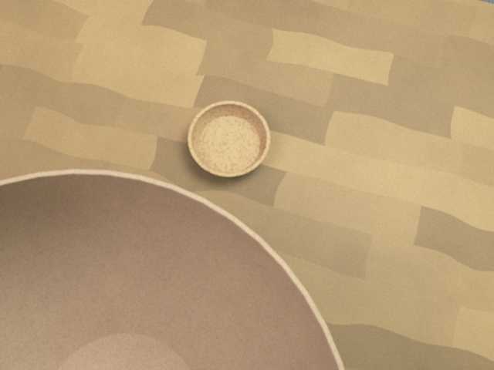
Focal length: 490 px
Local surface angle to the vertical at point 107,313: 54 degrees
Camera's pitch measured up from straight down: 18 degrees
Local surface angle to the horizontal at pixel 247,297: 58 degrees
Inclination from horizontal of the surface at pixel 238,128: 0 degrees
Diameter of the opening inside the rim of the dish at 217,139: 53 mm
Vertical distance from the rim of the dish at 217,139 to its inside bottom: 11 mm
